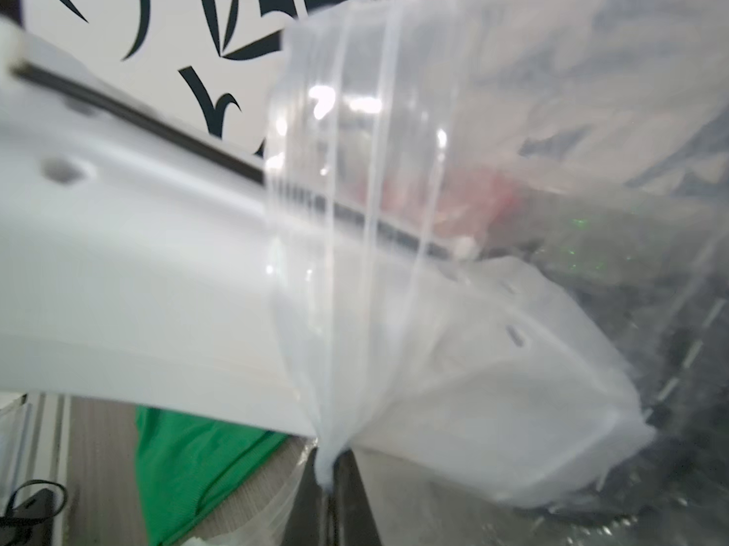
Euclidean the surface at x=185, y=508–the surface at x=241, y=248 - 33.4cm
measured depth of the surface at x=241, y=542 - 26.3cm
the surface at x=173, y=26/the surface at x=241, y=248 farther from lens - the surface at x=173, y=26
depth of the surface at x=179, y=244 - 6.3cm
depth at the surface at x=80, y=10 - 39.6cm
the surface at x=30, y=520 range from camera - 31.1cm
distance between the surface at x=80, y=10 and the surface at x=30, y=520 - 55.5cm
